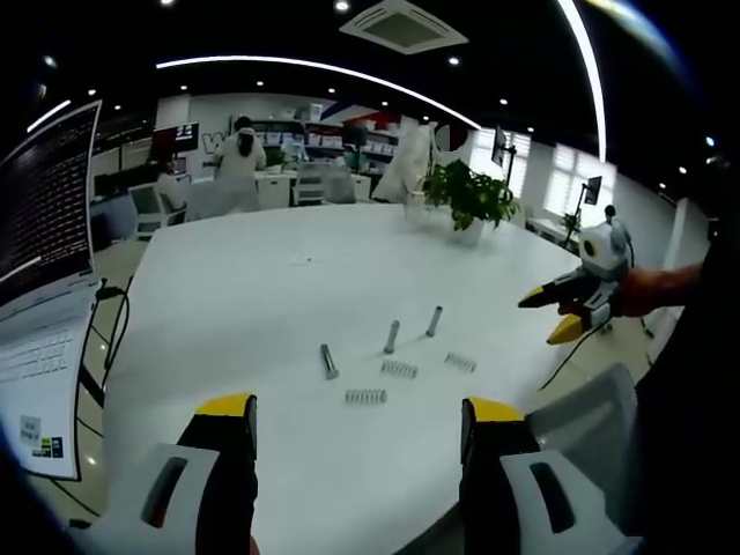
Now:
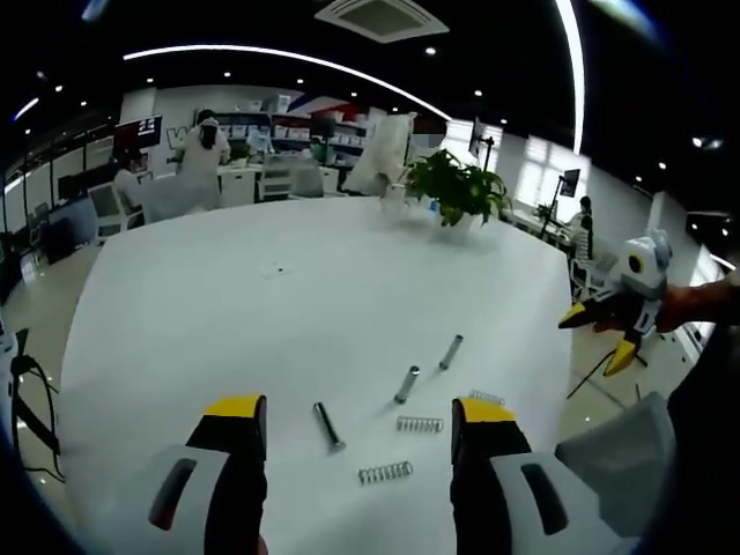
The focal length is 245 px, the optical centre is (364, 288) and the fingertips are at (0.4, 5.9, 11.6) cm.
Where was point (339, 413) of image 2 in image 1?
[337, 353]
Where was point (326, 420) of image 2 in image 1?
[327, 356]
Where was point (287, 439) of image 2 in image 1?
[294, 372]
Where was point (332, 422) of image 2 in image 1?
[332, 359]
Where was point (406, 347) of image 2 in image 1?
[400, 316]
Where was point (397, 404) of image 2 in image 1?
[385, 354]
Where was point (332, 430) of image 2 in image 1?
[330, 363]
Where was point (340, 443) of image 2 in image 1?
[334, 371]
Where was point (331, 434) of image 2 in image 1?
[329, 365]
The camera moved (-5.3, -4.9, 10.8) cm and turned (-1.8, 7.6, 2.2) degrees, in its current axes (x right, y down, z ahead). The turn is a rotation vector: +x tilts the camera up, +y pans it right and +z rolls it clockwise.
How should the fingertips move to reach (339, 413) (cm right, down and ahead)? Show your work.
Match in image 1: (337, 353)
Lens distortion: too large to triangulate
Depth ≈ 24.7 cm
Right of the camera ≈ -2.8 cm
Down from the camera ≈ 13.8 cm
From the fingertips = (right, down, depth) - fingertips = (-2.8, 13.8, 24.7) - (0.4, 5.9, 11.6) = (-3.2, 7.9, 13.1) cm
Between the fingers? no
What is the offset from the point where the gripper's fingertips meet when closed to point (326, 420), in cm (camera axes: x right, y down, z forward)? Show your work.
Match in image 1: (327, 356)
Lens distortion: too large to triangulate
Depth ≈ 22.7 cm
Right of the camera ≈ -3.9 cm
Down from the camera ≈ 13.7 cm
From the fingertips = (right, down, depth) - fingertips = (-3.9, 13.7, 22.7) - (0.4, 5.9, 11.6) = (-4.3, 7.8, 11.1) cm
Between the fingers? no
